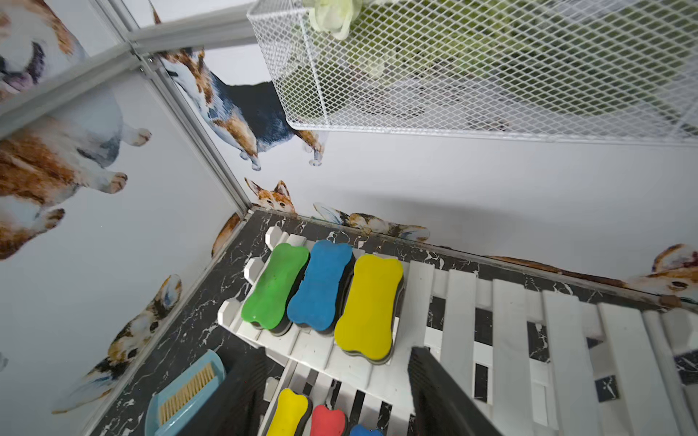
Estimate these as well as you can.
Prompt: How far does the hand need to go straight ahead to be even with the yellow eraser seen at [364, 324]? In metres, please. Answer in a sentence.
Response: The fingertips would draw even with the yellow eraser seen at [364, 324] after a forward move of 0.059 m.

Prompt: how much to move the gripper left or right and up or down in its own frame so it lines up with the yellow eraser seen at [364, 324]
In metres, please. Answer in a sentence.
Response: In the tool frame, pointing the fingers straight at the yellow eraser seen at [364, 324] calls for a shift of 0.017 m to the right and 0.047 m down.

